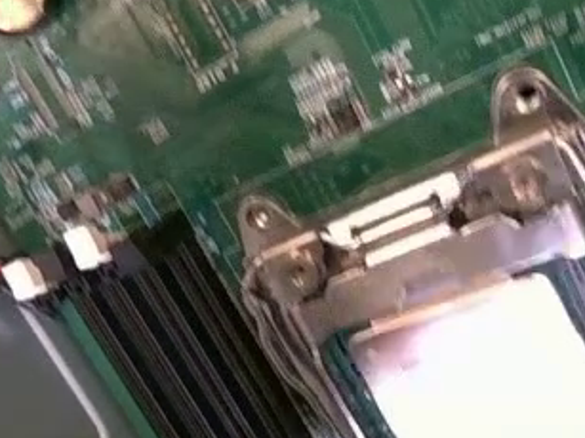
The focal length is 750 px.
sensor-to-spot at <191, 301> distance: 0.167 m
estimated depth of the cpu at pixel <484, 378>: 0.146 m
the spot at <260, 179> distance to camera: 0.156 m
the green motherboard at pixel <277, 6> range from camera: 0.142 m
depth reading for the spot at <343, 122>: 0.145 m
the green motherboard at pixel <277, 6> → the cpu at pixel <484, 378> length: 0.081 m
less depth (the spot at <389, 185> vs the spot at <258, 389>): the spot at <389, 185>
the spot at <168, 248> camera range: 0.155 m
